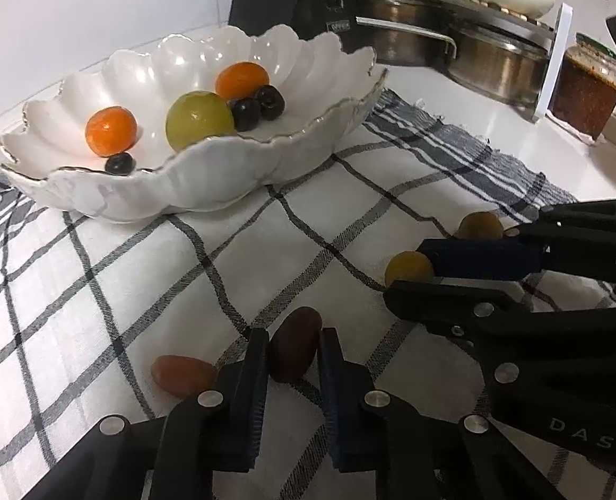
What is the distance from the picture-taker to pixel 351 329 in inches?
5.54

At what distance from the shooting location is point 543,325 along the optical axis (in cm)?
7.4

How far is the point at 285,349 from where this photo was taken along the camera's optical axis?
11.6 cm

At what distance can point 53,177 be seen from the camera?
0.101 meters

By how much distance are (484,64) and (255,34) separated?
0.295 metres

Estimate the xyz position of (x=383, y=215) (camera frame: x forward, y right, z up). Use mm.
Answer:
(190, 45, 20)

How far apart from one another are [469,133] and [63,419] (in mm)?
356

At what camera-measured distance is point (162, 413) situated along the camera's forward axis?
0.110 m

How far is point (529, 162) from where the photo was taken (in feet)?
0.830

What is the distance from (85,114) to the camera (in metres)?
0.231

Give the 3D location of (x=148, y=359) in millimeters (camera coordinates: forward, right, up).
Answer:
(126, -70, -48)

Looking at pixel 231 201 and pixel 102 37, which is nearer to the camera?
pixel 231 201

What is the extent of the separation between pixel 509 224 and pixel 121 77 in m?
0.364

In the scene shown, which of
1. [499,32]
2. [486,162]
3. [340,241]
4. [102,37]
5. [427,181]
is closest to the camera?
[340,241]

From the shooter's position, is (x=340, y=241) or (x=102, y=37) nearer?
(x=340, y=241)

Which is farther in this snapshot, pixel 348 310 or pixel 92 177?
pixel 348 310

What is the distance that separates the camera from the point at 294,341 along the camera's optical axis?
0.118 m

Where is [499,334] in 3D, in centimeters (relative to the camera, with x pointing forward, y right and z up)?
(8.2, 5.7, -2.5)

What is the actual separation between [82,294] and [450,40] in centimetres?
48.6

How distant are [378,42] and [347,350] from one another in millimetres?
427

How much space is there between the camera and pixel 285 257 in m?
0.167

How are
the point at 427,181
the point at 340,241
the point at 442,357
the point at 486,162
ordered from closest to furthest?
the point at 442,357
the point at 340,241
the point at 427,181
the point at 486,162

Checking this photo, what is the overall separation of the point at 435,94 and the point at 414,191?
0.219m
